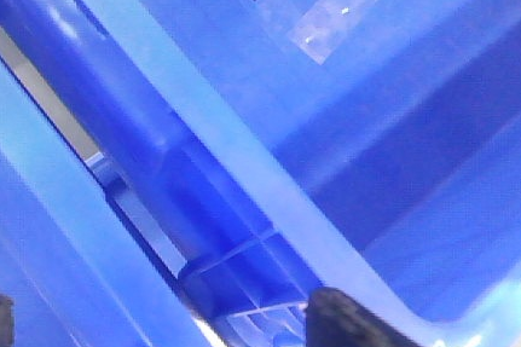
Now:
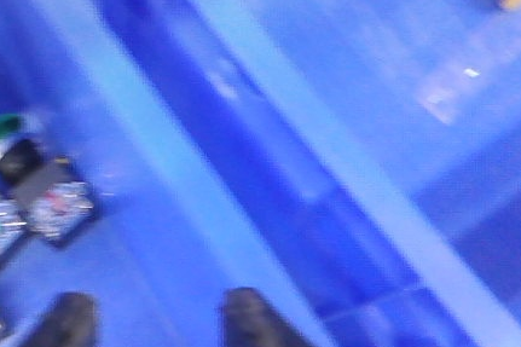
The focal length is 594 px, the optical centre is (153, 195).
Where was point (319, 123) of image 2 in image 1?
[167, 63]
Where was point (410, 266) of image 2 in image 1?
[261, 213]
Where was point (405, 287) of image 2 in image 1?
[260, 234]
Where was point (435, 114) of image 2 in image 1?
[309, 53]
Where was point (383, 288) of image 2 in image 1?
[244, 236]
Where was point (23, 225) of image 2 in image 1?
out of view
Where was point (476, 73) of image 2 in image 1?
[349, 10]
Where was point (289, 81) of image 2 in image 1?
[133, 17]
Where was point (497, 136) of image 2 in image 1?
[368, 73]
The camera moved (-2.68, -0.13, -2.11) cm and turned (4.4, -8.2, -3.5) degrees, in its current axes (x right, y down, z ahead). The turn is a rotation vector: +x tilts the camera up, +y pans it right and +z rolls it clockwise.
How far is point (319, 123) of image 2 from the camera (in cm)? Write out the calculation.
Same point in image 1: (167, 63)
Lens distortion: small
With the camera's turn undone = (167, 63) rotated by (-4.4, 8.2, 3.5) degrees = (259, 112)
Shift in x = 259 − 319 = -60 px
Pixels from centre = 259 − 153 = 106 px
Depth = (focal length × move right − pixels from centre × move ahead) ÷ shift = (594 × (-2.68) − 106 × (-2.11)) ÷ (-60) = (-1591.92 − (-223.66)) ÷ (-60) = -1368.26 ÷ (-60) = 22.8 cm
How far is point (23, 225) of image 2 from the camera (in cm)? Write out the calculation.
Same point in image 1: out of view, so can't triangulate
Depth by eye ≈ 34.1 cm
